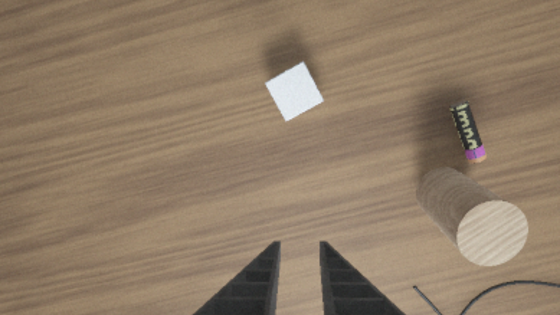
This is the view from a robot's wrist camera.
Tell me the distance from the viewpoint to the cylinder seen at column 472, row 216.
22.5 centimeters.
Tell me the distance from the viewpoint to the battery seen at column 468, row 131.
28.6 centimeters.
Tell me the distance from the viewpoint to the block seen at column 294, row 91.
27.1 centimeters.
Tell me the distance from the viewpoint to the surface at column 393, row 28.
28.8 centimeters.
Tell me the distance from the viewpoint to the surface at column 307, row 216.
32.5 centimeters.
Tell me the distance from the viewpoint to the surface at column 415, row 199.
31.5 centimeters.
Please report the distance between the lens and the surface at column 29, row 189.
33.5 centimeters.
Which is at less depth: the surface at column 39, row 311 or the surface at column 333, row 79?
The surface at column 333, row 79.
